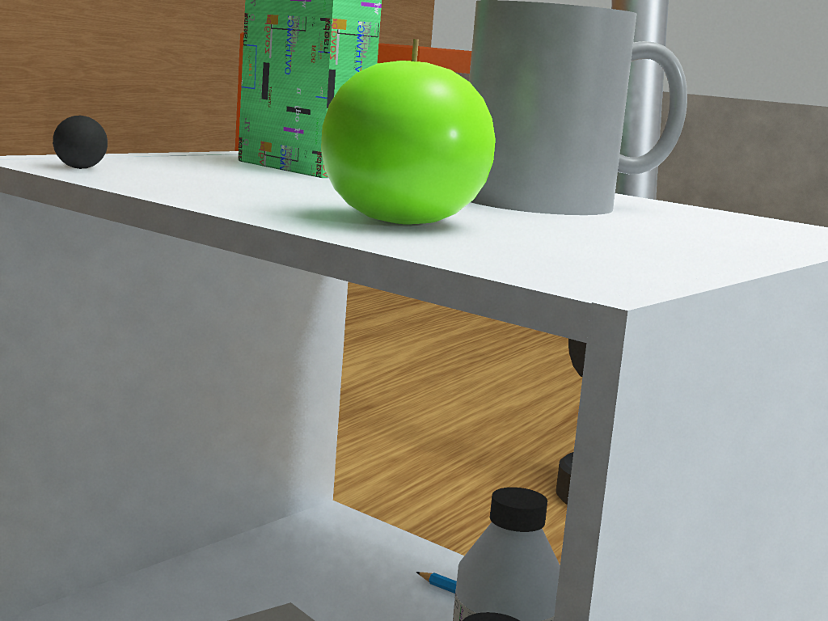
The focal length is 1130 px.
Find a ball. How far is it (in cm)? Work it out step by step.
Position in the image: (80, 141)
Edge pixels: (52, 142), (107, 142)
Apparent size = 107 − 52 = 55 px
True size ≈ 2.9 cm
Distance = focal length × true size ÷ apparent size = 1130 × 2.9 ÷ 55 = 59.6 cm
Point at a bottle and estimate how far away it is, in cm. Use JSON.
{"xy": [510, 562], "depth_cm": 59.3}
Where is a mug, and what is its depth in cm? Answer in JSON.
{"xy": [563, 103], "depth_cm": 60.1}
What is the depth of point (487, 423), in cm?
122.4
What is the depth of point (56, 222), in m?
0.687
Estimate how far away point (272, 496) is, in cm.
88.8
